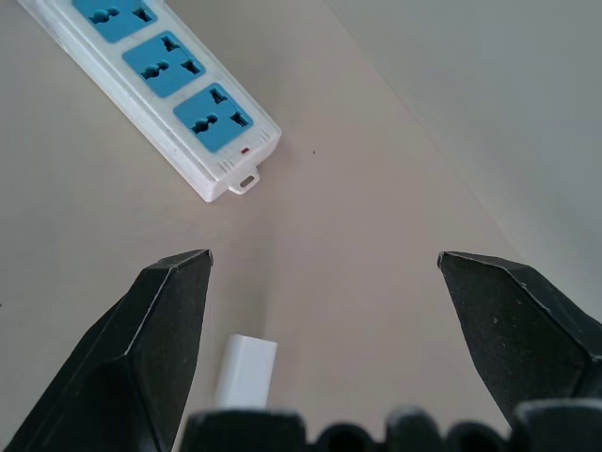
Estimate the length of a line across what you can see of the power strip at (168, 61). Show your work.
Real size ~ 6.3 cm
Edge pixels: (120, 107), (196, 36)
Size in pixels = sqrt((196 - 120)**2 + (107 - 36)**2) = 104 px
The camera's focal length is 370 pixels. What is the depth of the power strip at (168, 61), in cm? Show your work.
Distance = focal length * real size / size in pixels = 370 * 6.3 / 104 = 22.4 cm
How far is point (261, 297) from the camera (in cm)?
23.4
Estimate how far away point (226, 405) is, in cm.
18.5
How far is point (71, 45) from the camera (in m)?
0.214
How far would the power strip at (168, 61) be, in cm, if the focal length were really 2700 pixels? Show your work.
Distance = focal length * real size / size in pixels = 2700 * 6.3 / 104 = 163.6 cm
